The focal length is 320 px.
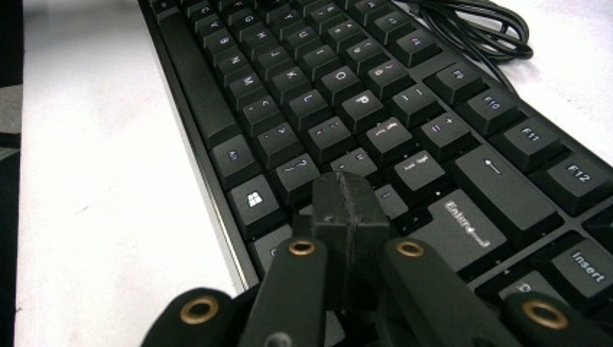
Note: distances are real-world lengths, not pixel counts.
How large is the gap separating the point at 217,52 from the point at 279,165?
83mm

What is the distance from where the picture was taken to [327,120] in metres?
0.132

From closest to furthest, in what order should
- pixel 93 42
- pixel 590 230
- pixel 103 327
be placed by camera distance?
pixel 590 230 → pixel 103 327 → pixel 93 42

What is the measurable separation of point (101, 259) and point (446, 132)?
0.499ft

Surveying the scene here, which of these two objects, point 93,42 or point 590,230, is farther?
point 93,42

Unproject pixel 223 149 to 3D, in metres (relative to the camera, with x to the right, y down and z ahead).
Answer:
(-0.035, -0.010, 0.135)

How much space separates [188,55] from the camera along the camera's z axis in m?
0.175

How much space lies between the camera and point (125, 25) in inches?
9.12

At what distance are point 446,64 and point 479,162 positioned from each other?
54 mm

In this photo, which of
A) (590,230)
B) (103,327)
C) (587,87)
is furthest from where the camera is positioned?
(587,87)

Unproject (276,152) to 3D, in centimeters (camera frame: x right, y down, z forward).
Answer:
(-1.2, -0.8, 12.8)

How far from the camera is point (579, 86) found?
147 mm

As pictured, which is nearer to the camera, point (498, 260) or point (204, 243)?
point (498, 260)

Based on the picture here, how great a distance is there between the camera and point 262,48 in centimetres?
16.5

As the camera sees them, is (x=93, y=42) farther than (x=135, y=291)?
Yes

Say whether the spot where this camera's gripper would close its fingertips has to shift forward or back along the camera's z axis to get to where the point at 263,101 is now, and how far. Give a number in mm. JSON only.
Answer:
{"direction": "forward", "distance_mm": 31}

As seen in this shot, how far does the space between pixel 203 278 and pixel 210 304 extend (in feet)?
0.239

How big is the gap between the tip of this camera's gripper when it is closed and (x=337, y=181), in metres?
0.027

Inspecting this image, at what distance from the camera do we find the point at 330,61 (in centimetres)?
15.0

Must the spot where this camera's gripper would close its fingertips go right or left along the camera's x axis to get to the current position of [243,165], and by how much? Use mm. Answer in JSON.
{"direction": "left", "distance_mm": 34}

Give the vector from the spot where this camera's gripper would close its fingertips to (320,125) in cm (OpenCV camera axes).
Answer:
(-0.3, -2.7, 1.9)

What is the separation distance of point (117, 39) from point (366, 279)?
24.4 centimetres

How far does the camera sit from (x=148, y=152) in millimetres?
164

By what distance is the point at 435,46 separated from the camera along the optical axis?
0.145m

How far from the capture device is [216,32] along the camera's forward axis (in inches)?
7.06

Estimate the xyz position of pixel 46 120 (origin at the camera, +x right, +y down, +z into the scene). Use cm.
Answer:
(-15.7, -3.2, 18.9)

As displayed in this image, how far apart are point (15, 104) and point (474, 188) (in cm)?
175.9
